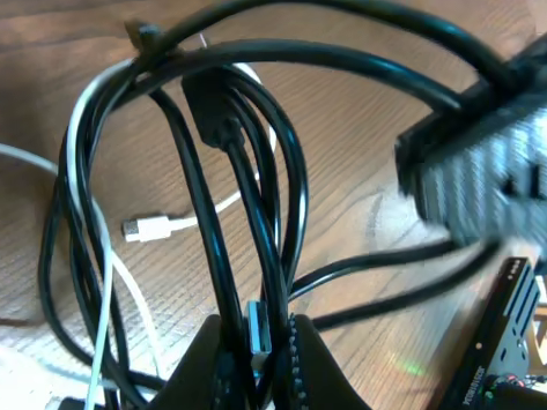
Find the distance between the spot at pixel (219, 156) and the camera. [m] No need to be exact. 0.23 meters.
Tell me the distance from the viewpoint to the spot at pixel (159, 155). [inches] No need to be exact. 8 inches.
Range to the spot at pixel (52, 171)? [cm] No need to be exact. 18 centimeters.
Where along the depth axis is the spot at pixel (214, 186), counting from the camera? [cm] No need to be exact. 23 centimeters.
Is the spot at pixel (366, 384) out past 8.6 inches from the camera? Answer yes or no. Yes.
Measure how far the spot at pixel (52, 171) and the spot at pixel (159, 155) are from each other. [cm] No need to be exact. 6 centimeters.
